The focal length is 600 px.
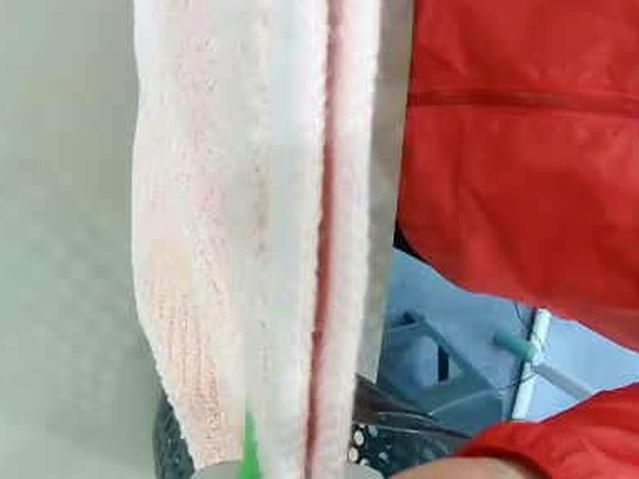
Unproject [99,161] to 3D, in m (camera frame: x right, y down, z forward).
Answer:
(-0.176, -0.065, 0.460)

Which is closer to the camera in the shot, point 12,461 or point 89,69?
point 89,69

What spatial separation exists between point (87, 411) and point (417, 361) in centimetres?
130.4

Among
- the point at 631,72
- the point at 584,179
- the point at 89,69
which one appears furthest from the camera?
the point at 89,69

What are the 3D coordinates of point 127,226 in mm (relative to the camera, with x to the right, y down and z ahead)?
(-158, -12, 481)

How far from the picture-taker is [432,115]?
0.536 m

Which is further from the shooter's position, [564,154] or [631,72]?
[564,154]

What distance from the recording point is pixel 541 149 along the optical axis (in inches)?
16.36

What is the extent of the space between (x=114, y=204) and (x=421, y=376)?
4.544ft

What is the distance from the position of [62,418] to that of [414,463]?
12.56 inches

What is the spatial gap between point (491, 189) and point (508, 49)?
0.113m

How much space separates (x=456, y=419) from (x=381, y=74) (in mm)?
1034

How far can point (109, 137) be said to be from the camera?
459 millimetres

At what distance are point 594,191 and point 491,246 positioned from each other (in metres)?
0.141

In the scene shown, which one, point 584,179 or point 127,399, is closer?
point 584,179

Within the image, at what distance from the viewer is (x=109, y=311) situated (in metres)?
0.491

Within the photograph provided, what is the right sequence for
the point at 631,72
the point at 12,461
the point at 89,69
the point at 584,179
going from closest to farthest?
1. the point at 631,72
2. the point at 584,179
3. the point at 89,69
4. the point at 12,461

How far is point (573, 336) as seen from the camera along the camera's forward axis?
213.8 cm

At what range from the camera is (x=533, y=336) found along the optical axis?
2050mm

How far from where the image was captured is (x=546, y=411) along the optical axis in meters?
2.145

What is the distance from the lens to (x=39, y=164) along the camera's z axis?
0.440 meters

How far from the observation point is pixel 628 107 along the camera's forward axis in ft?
1.156

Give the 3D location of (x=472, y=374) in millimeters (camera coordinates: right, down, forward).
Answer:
(401, 344, 1500)
